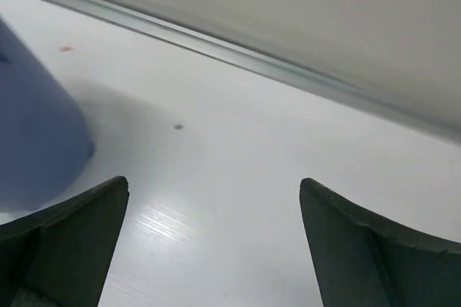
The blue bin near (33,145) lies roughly 27.9 centimetres from the fingertips.
